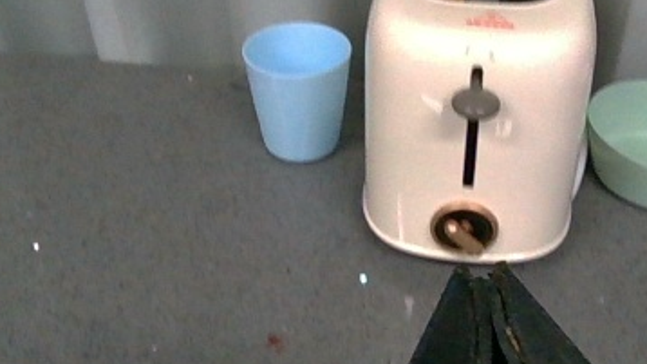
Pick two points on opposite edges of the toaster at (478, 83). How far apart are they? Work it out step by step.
Real size: about 12.1 cm
Opposite edges: (365, 82), (589, 85)
Size in pixels = sqrt((589 - 365)^2 + (85 - 82)^2) = 224 px
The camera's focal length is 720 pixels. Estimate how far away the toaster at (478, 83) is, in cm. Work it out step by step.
Distance from the camera = focal length * real size / size in pixels = 720 * 12.1 / 224 = 38.9 cm
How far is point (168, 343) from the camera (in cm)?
40.2
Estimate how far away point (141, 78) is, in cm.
65.1
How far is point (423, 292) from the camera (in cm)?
43.9
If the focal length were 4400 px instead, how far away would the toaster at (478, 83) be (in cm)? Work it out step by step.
Distance from the camera = focal length * real size / size in pixels = 4400 * 12.1 / 224 = 237.7 cm
